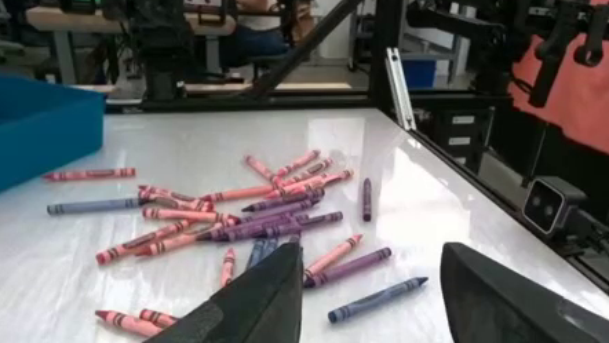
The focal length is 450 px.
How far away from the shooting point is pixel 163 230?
1.329 feet

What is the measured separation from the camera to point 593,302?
361 mm

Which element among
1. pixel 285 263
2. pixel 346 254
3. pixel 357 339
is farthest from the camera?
pixel 346 254

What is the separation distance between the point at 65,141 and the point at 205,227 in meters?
0.24

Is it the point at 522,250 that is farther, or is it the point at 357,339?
the point at 522,250

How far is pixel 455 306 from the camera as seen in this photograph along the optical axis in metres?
0.09

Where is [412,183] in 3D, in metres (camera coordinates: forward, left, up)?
(0.562, -0.138, -0.016)

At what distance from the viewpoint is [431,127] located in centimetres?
76.2

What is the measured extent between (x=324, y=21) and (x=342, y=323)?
0.52 meters

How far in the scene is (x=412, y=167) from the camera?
610mm

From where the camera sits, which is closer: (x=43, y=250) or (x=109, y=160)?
(x=43, y=250)

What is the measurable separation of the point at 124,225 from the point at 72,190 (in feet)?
0.30

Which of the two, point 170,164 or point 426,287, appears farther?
point 170,164

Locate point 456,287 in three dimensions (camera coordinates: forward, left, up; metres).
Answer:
(0.092, -0.032, -0.025)

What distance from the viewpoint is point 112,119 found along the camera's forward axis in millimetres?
674

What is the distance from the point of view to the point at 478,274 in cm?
8.2

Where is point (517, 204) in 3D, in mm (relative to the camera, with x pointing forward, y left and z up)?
(552, -272, -42)

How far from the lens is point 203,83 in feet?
2.59

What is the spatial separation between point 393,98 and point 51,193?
0.51 metres

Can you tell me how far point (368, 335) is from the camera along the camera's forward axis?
1.032 feet

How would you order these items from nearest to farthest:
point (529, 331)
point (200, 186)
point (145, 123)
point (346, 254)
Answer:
point (529, 331) → point (346, 254) → point (200, 186) → point (145, 123)

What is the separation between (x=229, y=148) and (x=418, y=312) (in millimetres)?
365
